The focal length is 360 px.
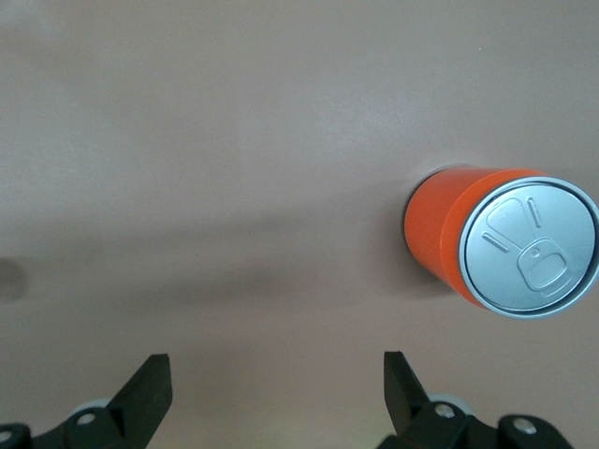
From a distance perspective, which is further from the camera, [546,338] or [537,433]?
[546,338]

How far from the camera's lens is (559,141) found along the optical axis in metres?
0.578

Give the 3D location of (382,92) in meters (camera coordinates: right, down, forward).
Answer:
(0.127, -0.211, 0.568)

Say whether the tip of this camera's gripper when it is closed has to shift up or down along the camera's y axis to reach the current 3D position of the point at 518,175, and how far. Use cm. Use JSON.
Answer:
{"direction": "up", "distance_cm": 11.7}

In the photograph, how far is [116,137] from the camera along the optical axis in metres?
0.586

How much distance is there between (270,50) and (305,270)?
35.9 cm

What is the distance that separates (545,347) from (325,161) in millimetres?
516

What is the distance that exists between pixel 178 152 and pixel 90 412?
0.517 metres

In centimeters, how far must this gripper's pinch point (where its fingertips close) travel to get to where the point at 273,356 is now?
52.1

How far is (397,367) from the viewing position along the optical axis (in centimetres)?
13.3

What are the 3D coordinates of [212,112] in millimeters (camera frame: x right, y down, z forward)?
(-142, -181, 577)

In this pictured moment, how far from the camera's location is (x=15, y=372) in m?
0.662

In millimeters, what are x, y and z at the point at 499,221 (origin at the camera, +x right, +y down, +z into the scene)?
(221, -5, 404)

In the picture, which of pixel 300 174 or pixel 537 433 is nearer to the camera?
pixel 537 433

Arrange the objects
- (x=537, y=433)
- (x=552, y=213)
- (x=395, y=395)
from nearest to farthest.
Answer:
(x=537, y=433), (x=395, y=395), (x=552, y=213)

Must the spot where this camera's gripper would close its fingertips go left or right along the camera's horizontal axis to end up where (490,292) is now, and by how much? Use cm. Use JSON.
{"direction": "right", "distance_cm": 23.0}

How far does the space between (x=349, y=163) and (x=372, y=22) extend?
0.214 metres

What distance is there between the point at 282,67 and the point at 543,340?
650mm

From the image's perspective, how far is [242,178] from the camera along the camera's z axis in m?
0.596

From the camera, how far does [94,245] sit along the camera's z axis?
0.619 metres

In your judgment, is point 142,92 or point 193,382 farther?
point 193,382

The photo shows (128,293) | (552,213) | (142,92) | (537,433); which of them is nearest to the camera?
(537,433)

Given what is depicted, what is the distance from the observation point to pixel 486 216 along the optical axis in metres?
0.402

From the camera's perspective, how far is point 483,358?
649 mm

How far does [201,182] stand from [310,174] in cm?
18.0

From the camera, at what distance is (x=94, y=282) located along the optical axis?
0.630 meters

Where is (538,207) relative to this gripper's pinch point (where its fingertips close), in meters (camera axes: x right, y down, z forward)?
(0.275, -0.081, 0.237)
